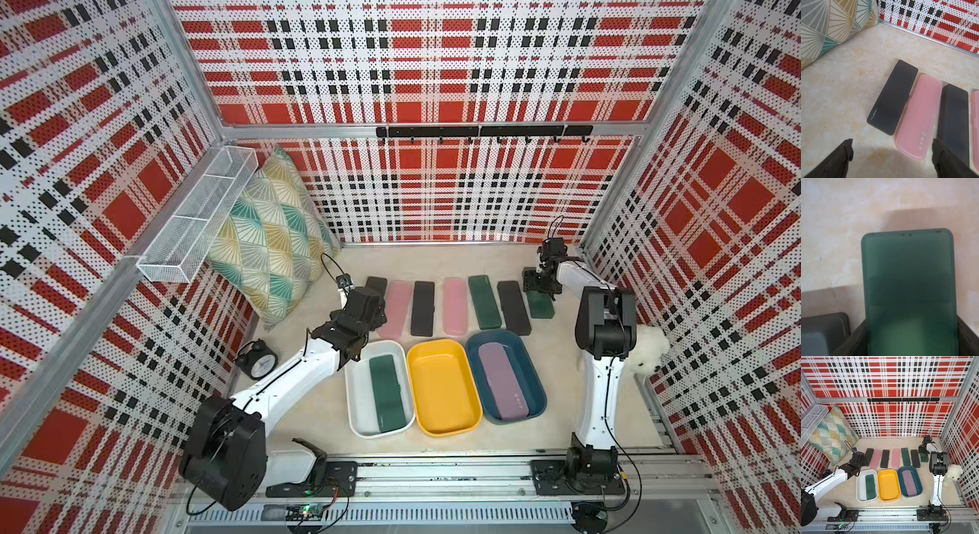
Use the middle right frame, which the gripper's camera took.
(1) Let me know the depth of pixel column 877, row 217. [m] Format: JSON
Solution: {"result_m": 0.103}
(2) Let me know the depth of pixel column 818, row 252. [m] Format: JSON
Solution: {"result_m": 0.115}
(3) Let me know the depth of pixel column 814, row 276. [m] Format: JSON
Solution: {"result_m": 0.115}
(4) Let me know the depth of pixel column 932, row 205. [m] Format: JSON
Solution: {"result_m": 0.091}
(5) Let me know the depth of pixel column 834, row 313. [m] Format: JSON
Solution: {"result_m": 0.112}
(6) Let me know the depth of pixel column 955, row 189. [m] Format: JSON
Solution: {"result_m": 0.087}
